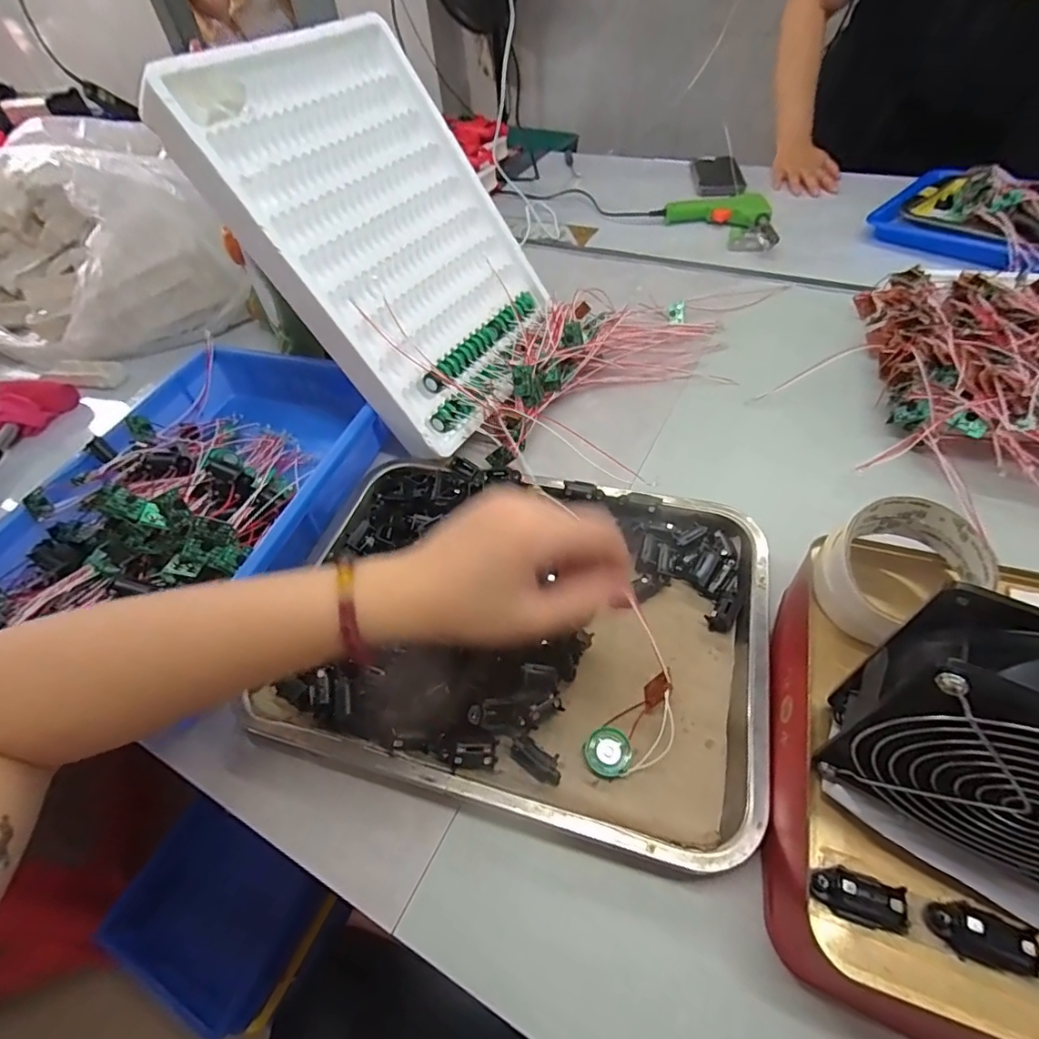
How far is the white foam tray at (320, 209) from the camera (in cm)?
49.5
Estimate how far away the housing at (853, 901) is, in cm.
22.2
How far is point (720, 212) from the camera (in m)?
0.77
